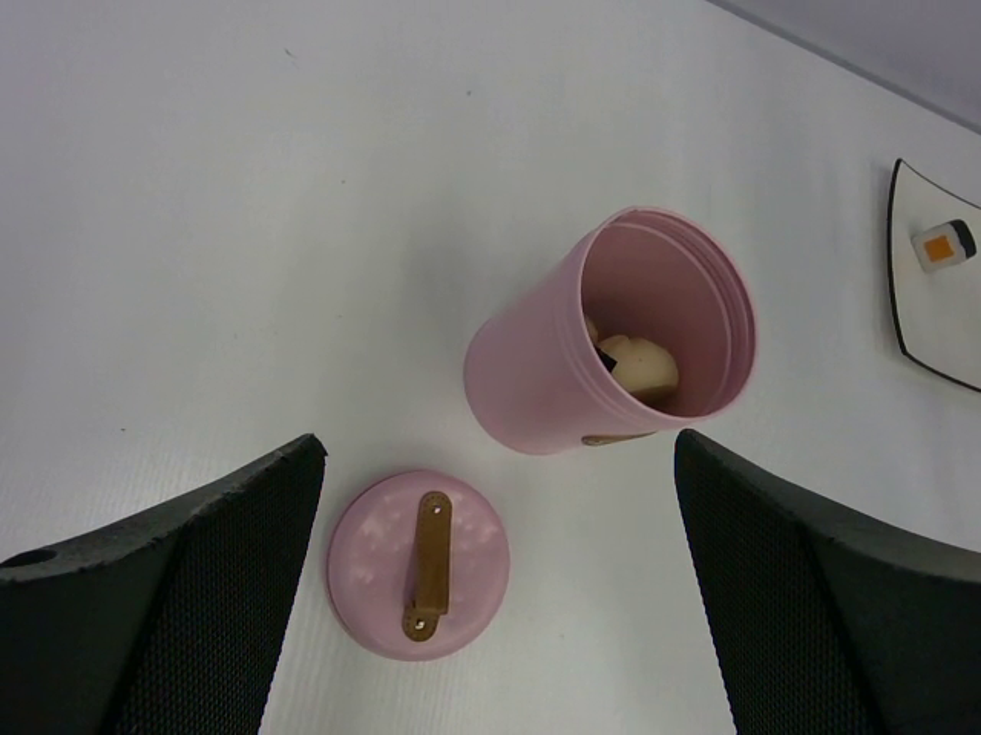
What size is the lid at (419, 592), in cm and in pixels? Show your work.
Actual span ≈ 10.5 cm
Edge pixels: (419, 470), (419, 660)
Span in the image = 660 - 470 = 190 px
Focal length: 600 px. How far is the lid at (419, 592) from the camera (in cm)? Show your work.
Depth = focal length · actual span / span in the image = 600 · 10.5 / 190 = 33.2 cm
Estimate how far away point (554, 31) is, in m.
0.496
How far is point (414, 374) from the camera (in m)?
0.388
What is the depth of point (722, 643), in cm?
11.6
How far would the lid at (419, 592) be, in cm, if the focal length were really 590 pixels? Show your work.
Depth = focal length · actual span / span in the image = 590 · 10.5 / 190 = 32.6 cm
